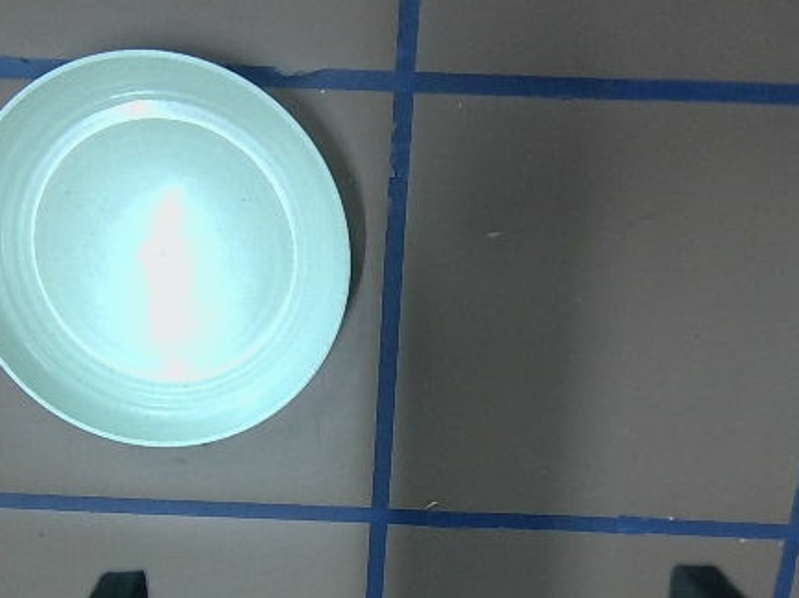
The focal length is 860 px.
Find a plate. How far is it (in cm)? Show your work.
Pixel: (155, 250)
Edge pixels: (153, 52), (153, 445)
Size in pixels = 445 - 52 = 393 px
Actual size ~ 19.5 cm
Depth = focal length * actual size / size in pixels = 860 * 19.5 / 393 = 42.7 cm
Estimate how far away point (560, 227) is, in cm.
44.4
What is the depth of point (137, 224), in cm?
44.2
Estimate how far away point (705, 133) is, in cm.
42.8
